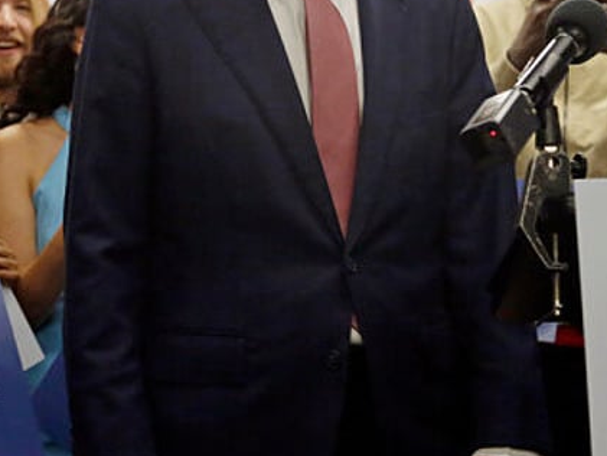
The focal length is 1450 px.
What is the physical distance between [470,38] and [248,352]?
66 centimetres

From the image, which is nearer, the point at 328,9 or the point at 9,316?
the point at 328,9

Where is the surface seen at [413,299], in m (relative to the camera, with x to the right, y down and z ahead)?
(0.17, 0.11, 2.30)

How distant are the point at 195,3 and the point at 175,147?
0.25m

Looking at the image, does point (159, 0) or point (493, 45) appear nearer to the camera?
point (159, 0)

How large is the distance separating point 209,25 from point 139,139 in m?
0.23

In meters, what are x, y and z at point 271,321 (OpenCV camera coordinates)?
(-0.05, 0.14, 2.26)

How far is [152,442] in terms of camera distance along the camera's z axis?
7.15 feet

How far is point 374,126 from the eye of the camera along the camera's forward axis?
7.61 ft

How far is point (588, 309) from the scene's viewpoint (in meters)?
2.08

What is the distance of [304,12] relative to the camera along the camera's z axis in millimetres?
2400

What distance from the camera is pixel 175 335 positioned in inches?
88.7

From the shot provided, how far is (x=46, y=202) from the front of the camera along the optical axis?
3520 mm

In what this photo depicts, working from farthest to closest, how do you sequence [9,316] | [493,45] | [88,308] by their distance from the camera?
[493,45] → [9,316] → [88,308]

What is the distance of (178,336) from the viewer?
88.7 inches

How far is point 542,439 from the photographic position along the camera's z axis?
2.26 meters

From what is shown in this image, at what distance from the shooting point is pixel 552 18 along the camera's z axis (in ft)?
6.95

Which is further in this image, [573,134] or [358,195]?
[573,134]

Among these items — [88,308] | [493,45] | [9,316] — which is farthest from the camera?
[493,45]

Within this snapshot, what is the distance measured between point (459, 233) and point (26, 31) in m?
1.87

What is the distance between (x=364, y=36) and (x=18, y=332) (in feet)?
4.13

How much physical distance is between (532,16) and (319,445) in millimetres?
1788

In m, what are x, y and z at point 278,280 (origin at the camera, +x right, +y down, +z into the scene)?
(-0.04, 0.08, 2.27)
